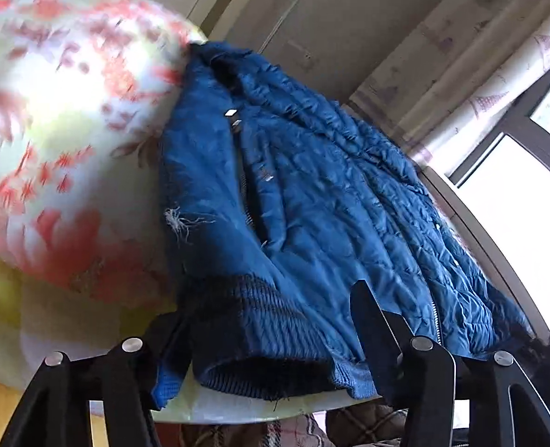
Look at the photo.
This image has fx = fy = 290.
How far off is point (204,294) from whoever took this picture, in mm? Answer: 98 mm
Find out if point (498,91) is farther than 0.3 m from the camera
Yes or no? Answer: yes
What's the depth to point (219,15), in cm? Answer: 100.1 cm
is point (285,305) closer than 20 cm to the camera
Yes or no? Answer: yes
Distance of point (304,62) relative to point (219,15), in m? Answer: 0.478 m
